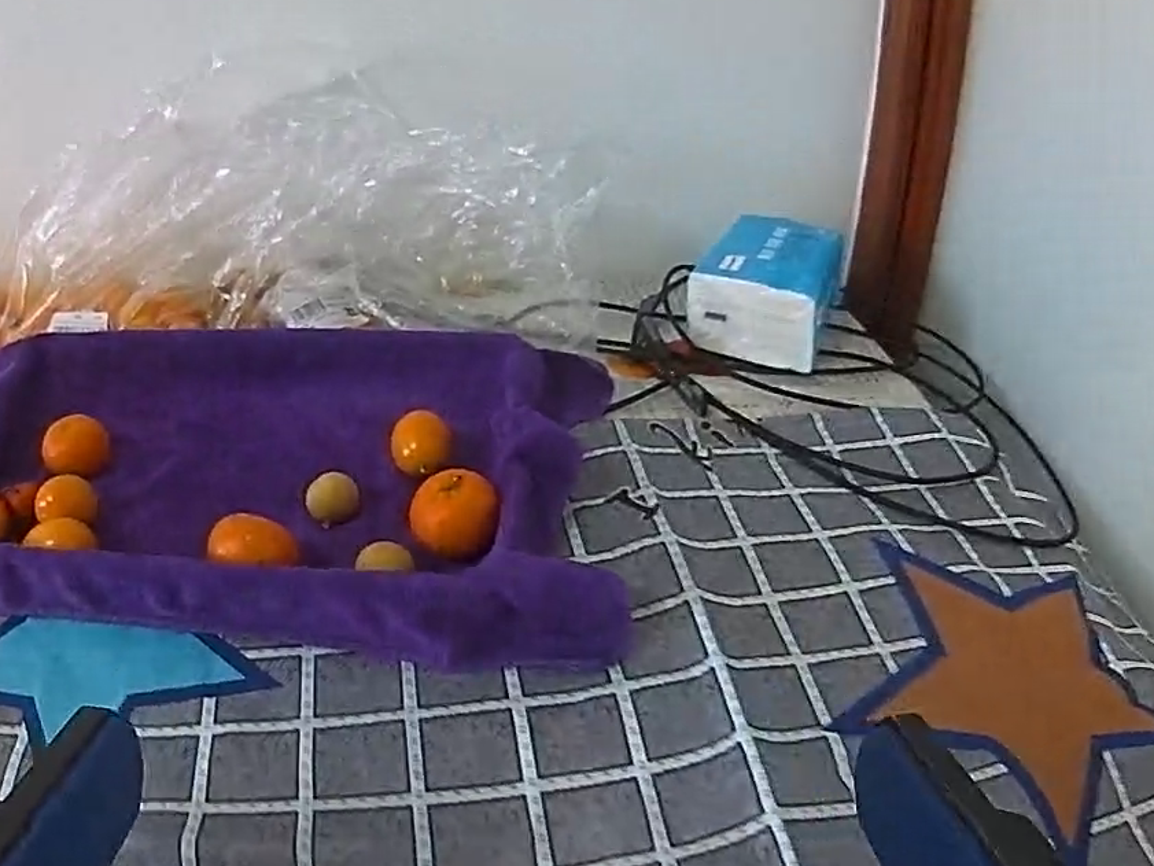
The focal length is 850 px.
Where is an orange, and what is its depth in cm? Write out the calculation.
Location: (456, 509)
Edge pixels: (409, 513), (497, 513)
Size in pixels = 497 - 409 = 88 px
True size ≈ 4.0 cm
Distance from the camera = focal length · true size / size in pixels = 850 · 4.0 / 88 = 38.6 cm
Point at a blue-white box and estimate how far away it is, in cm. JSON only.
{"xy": [769, 280], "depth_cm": 51.6}
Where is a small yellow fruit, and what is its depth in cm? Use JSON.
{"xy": [334, 497], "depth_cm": 40.5}
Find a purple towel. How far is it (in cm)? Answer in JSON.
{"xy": [220, 423], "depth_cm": 47.9}
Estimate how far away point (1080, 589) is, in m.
0.379
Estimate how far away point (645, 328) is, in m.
0.535
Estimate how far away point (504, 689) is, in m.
0.338
